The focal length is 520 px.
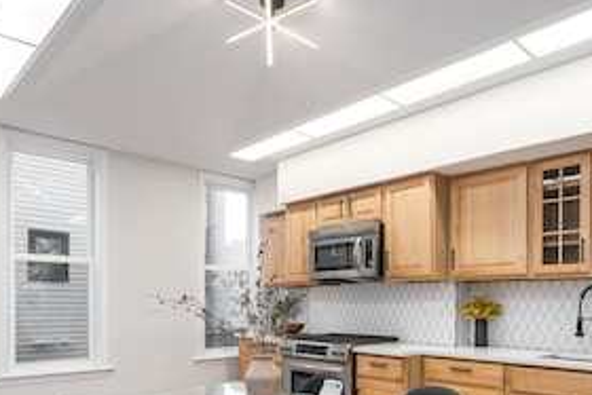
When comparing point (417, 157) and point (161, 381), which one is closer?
point (417, 157)

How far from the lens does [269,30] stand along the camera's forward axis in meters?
2.57

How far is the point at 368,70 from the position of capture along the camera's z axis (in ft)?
10.6

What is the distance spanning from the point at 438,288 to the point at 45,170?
341 centimetres

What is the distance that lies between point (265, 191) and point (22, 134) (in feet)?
7.53

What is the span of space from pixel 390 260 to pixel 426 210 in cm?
50

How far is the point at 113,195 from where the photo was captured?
490 centimetres

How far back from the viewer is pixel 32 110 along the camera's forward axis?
13.4 feet

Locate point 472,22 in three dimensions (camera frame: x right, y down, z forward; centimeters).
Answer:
(87, -81, 265)

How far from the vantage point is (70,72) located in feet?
11.2

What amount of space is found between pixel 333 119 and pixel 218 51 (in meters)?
1.22

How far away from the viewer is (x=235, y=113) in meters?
4.02

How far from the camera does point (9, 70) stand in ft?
11.6

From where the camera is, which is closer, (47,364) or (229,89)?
(229,89)

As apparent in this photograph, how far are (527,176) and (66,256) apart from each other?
3.75 meters

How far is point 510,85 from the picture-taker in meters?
3.32

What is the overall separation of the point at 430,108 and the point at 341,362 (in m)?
1.97

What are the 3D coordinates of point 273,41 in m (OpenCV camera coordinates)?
(-0.09, -0.79, 3.03)

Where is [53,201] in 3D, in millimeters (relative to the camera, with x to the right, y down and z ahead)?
(-2016, 99, 4691)

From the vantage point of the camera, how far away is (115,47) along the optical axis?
310 cm

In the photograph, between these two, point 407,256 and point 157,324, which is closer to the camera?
point 407,256

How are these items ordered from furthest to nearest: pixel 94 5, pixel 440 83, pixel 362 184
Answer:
pixel 362 184 > pixel 440 83 > pixel 94 5

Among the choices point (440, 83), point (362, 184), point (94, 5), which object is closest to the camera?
point (94, 5)
